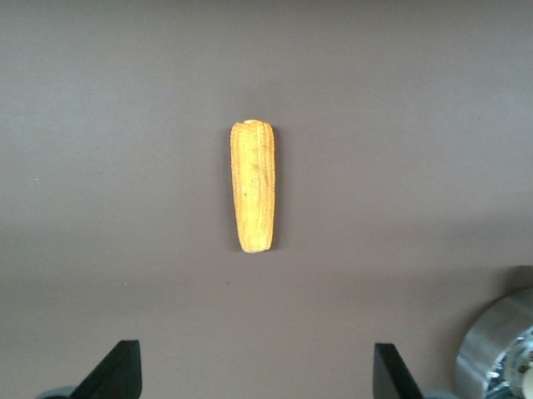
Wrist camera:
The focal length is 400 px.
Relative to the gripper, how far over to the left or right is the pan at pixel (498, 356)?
right by 0.258 m
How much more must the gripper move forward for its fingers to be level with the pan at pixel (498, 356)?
0.272 m
